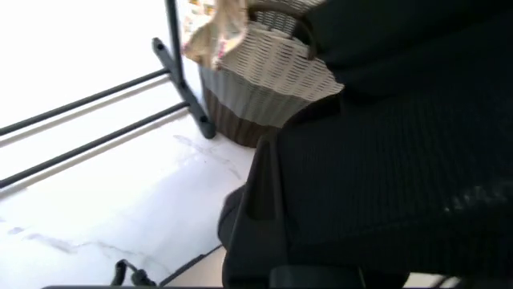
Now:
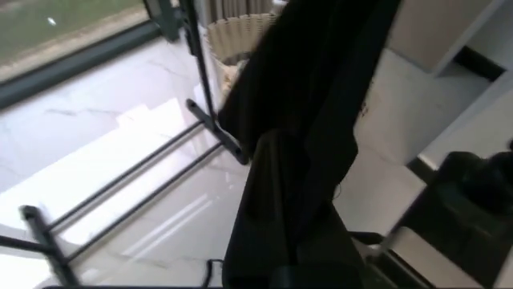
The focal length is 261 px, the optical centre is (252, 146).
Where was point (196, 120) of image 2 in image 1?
[161, 67]
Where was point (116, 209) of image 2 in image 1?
[20, 160]
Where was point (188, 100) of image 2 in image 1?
[156, 40]
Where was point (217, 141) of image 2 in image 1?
[181, 101]
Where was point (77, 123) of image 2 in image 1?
out of view
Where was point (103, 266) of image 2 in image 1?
out of view
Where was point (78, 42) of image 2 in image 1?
out of view
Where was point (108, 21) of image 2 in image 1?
out of view
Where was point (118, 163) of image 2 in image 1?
[39, 98]
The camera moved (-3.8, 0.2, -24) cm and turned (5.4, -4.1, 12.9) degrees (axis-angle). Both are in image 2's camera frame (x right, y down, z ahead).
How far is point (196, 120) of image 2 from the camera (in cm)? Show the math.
In image 1: (161, 67)
Lens distortion: small
With the camera's turn undone = (161, 67) rotated by (-5.4, 4.1, -12.9) degrees = (171, 114)
Disparity in x = 171 − 196 = -25 px
Pixels from centre = 171 − 252 = -81 px
Depth = (focal length × move right − pixels from centre × move ahead) ÷ disparity = (261 × (-3.8) − (-81) × (-24)) ÷ (-25) = (-991.8 − 1944) ÷ (-25) = -2935.8 ÷ (-25) = 117.4 cm
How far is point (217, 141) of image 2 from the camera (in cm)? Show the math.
In image 1: (181, 101)
Lens distortion: small
With the camera's turn undone = (181, 101) rotated by (-5.4, 4.1, -12.9) degrees = (196, 141)
Disparity in x = 196 − 217 = -21 px
Pixels from centre = 196 − 252 = -56 px
Depth = (focal length × move right − pixels from centre × move ahead) ÷ disparity = (261 × (-3.8) − (-56) × (-24)) ÷ (-21) = (-991.8 − 1344) ÷ (-21) = -2335.8 ÷ (-21) = 111.2 cm
